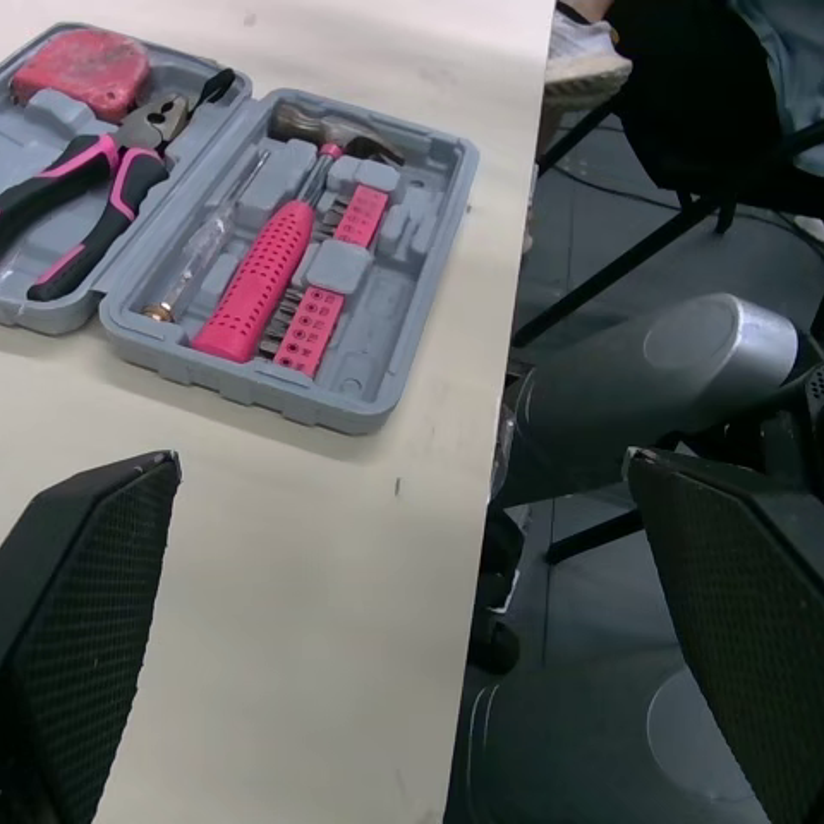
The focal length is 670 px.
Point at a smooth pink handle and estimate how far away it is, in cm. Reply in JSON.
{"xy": [229, 335], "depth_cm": 25.0}
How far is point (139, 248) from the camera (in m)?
0.28
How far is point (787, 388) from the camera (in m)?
0.32
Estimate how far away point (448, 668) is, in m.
0.21
